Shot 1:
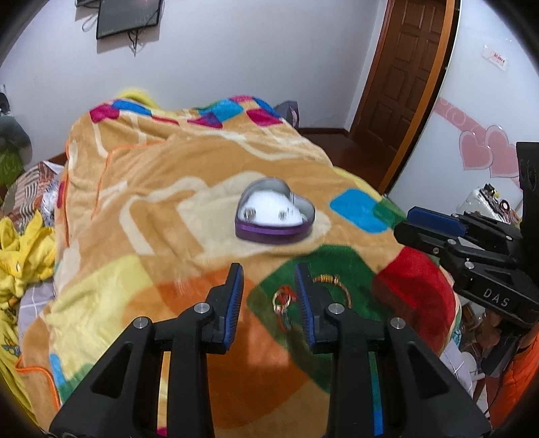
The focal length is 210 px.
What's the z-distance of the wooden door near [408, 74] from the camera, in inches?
46.2 inches
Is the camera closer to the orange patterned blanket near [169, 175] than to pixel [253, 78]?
yes
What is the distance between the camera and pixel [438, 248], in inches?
4.2 inches
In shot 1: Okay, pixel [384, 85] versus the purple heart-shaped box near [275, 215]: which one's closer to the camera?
the purple heart-shaped box near [275, 215]
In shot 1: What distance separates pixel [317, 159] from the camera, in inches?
23.3 inches
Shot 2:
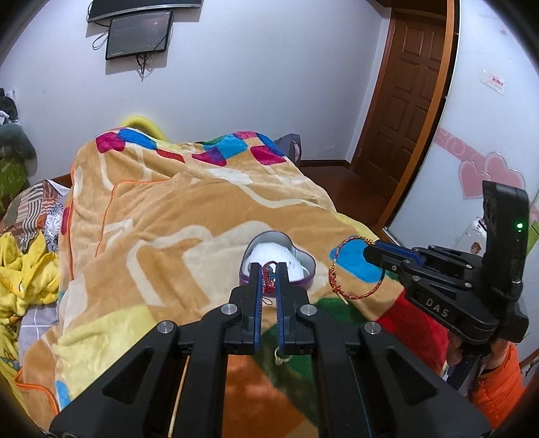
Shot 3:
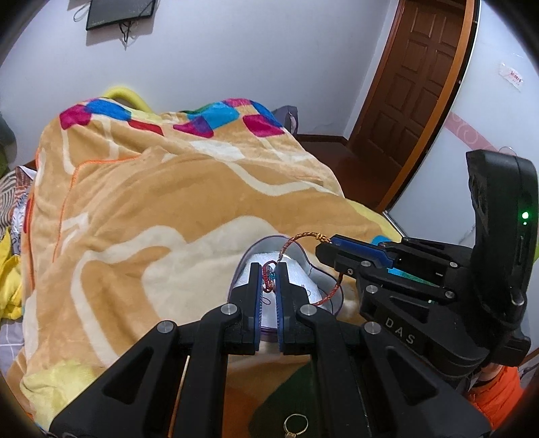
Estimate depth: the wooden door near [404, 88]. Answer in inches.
48.9 inches
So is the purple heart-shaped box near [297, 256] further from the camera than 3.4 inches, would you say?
yes
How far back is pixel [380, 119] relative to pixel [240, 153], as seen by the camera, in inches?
42.3 inches
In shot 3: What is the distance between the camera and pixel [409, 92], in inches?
48.2 inches
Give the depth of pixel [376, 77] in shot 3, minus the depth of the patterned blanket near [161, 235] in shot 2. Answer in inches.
45.1 inches
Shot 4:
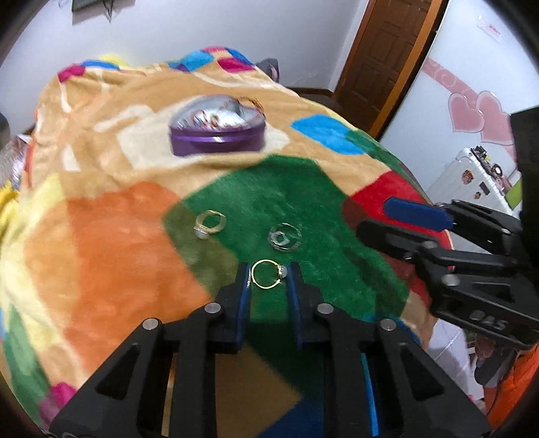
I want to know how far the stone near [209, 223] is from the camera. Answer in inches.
5.7 inches
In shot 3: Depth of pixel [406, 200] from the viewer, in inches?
40.6 inches
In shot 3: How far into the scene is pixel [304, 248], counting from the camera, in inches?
9.2 inches
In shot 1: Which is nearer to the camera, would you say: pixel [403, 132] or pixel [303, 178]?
pixel [303, 178]
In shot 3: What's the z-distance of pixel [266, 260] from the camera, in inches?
7.7 inches
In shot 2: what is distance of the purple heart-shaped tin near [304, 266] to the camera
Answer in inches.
10.8 inches
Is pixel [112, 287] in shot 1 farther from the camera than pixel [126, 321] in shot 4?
yes
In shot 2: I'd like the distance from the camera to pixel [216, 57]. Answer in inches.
40.3 inches
